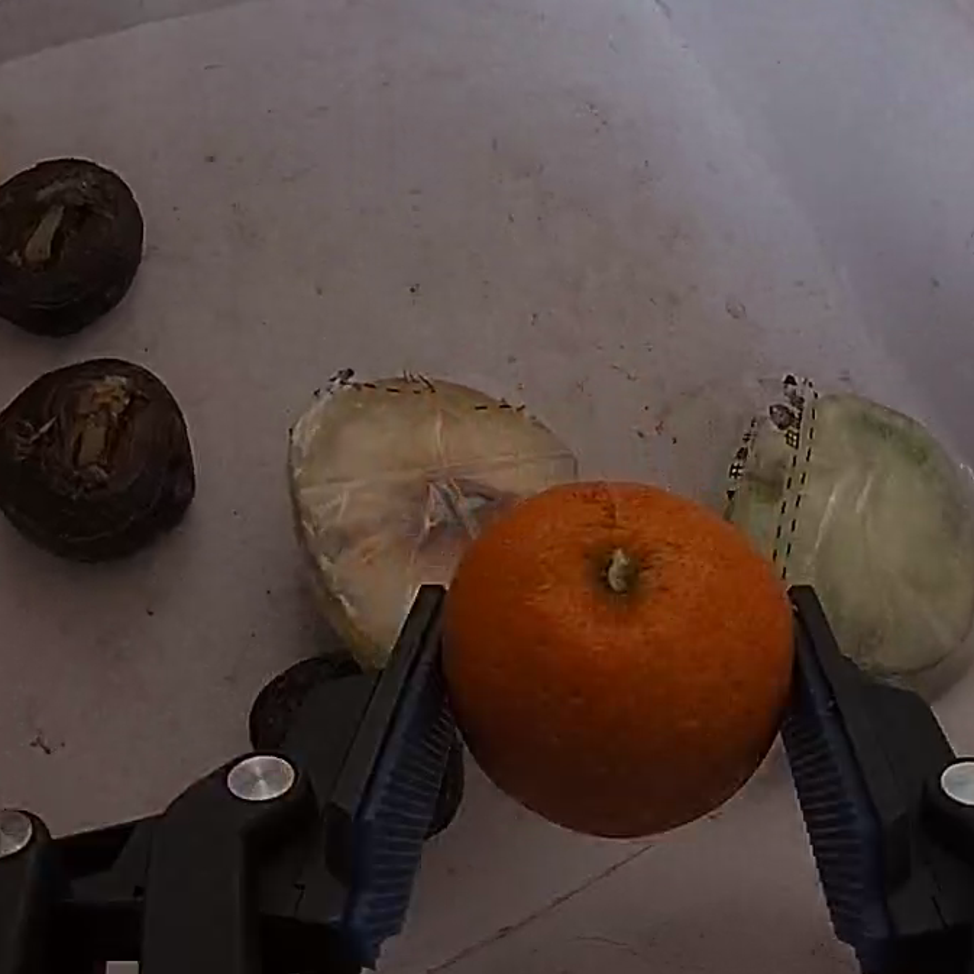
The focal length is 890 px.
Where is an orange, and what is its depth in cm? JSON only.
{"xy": [618, 631], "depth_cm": 9.3}
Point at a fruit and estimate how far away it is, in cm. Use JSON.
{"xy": [87, 460], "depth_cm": 14.2}
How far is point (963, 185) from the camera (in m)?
0.223
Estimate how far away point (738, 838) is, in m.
0.183
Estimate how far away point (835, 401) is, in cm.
19.0
